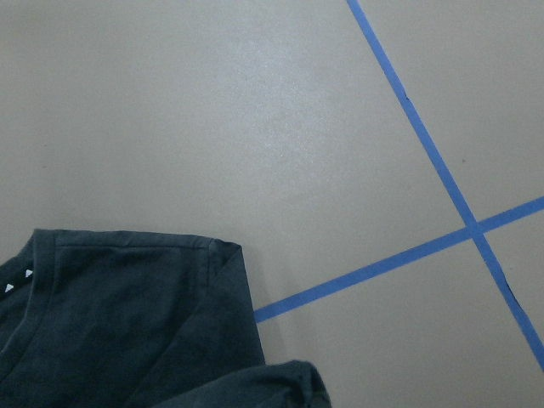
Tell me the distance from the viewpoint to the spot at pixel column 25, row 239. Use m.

about 0.329 m

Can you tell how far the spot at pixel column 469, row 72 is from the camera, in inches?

about 14.3 in

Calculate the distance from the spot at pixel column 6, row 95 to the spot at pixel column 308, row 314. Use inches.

about 13.5 in

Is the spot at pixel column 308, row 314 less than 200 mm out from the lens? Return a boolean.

false

